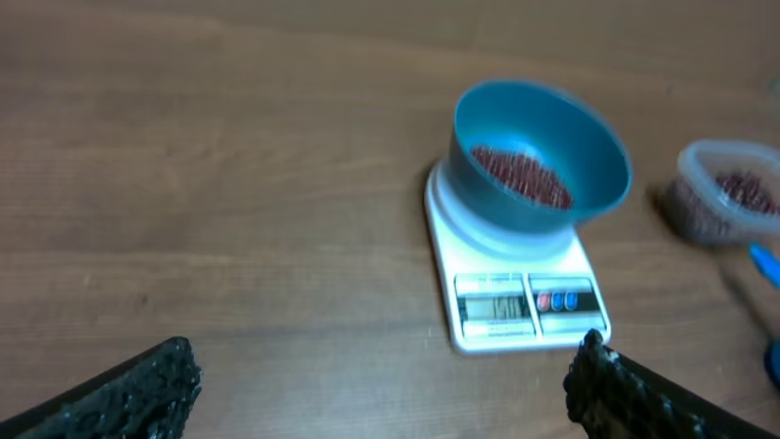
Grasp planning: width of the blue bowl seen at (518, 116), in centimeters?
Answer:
Something like 16.3 centimeters.
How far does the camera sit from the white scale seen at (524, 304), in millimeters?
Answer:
I'd estimate 350 millimeters.
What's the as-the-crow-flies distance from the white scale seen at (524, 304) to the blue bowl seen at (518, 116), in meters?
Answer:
Roughly 0.202 meters in a straight line.
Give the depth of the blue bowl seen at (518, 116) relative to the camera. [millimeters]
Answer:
426 millimeters.
